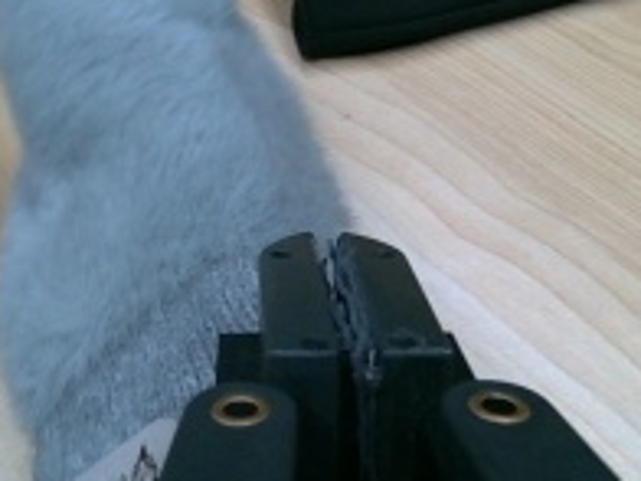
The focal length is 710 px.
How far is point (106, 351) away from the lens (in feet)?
0.495

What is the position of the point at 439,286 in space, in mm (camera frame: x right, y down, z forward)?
(38, 15, 236)

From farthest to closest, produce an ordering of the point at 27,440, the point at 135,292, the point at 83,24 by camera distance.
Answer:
the point at 27,440, the point at 83,24, the point at 135,292

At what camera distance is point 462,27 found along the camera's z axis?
0.305 m

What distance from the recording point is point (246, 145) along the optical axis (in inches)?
6.89

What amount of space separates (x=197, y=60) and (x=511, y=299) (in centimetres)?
12.3

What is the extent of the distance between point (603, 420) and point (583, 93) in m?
0.134

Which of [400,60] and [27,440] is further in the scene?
[400,60]

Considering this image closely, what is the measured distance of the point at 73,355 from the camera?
0.157m

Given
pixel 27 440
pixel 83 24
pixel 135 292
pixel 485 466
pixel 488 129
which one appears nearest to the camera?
pixel 485 466

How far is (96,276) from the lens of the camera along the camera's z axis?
0.166 metres

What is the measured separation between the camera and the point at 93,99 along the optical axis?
18.3 centimetres

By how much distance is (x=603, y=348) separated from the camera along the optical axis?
22.1 centimetres

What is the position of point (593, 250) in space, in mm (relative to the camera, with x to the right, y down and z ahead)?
(89, 3, 242)

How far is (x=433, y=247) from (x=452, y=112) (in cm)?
6.4

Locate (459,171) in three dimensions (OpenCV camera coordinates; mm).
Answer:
(50, -25, 264)

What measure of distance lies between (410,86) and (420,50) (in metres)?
0.022

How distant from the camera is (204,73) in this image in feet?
0.606

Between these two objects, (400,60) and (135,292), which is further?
(400,60)

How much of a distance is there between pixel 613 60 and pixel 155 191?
0.208 m

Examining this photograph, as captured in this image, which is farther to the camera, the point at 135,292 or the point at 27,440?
the point at 27,440

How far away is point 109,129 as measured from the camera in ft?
0.591

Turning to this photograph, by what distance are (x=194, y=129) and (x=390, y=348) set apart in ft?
0.368
